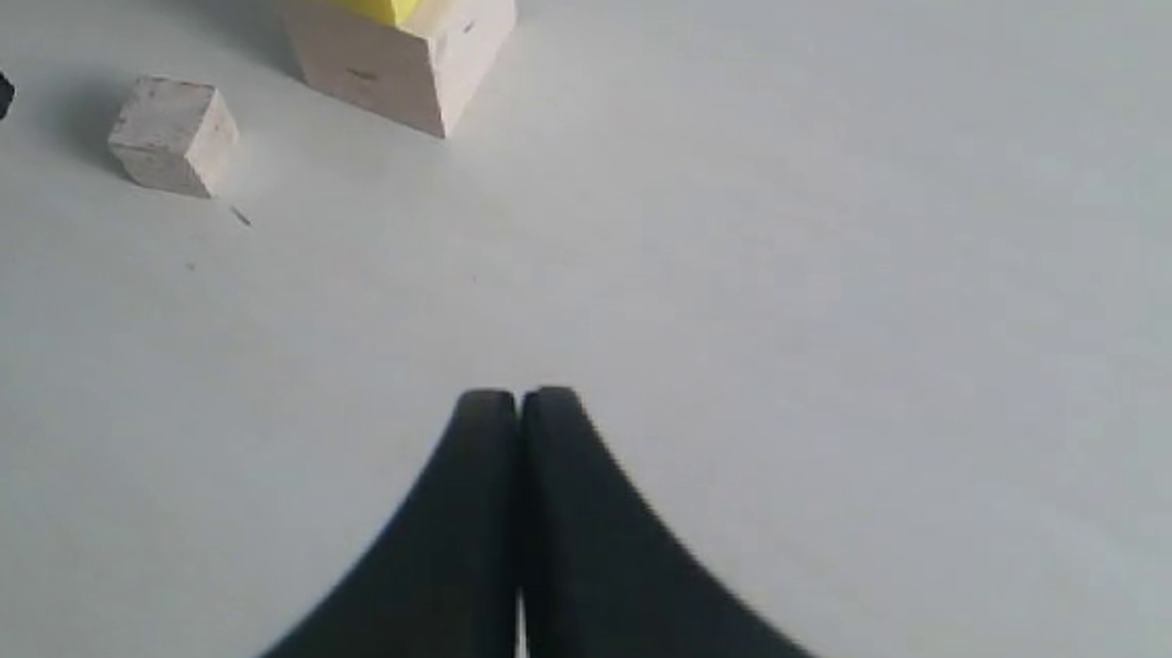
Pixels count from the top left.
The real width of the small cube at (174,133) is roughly 5.4 centimeters.
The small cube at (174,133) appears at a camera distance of 46.4 centimeters.
